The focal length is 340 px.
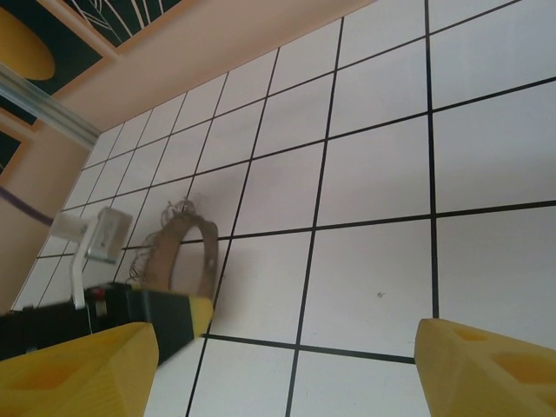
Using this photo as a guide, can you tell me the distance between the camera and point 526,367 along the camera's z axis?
70mm

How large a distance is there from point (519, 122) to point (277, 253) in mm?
214

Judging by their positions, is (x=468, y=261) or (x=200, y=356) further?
(x=200, y=356)

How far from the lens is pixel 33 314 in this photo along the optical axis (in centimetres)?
24.0

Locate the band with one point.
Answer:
[163, 259]

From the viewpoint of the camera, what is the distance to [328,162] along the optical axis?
333mm

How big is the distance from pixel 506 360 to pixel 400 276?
0.584 ft

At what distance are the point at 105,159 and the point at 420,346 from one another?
2.359ft

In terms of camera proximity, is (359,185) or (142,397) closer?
(142,397)

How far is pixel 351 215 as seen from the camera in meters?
0.290

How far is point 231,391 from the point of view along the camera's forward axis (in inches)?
10.87

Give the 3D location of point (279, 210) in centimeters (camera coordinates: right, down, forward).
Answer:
(0.2, -0.1, 34.1)

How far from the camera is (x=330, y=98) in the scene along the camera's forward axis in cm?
37.6

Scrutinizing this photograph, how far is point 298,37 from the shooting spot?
47.9cm

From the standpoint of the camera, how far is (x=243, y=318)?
303 millimetres

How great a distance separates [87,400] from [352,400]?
0.200 meters

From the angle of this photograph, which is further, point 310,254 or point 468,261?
point 310,254

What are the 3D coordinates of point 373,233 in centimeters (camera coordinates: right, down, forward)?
(7.5, 1.7, 27.0)
